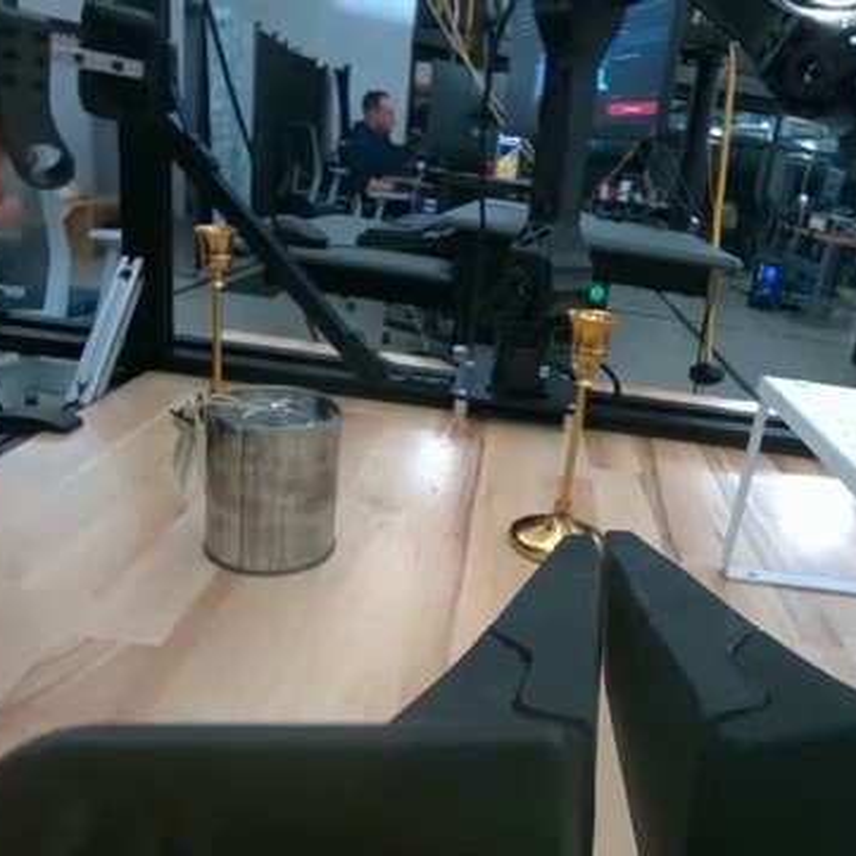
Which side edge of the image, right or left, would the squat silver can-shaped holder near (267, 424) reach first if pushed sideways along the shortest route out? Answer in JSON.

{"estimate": "left"}

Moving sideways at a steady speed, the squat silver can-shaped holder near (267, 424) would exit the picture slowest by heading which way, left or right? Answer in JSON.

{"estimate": "right"}

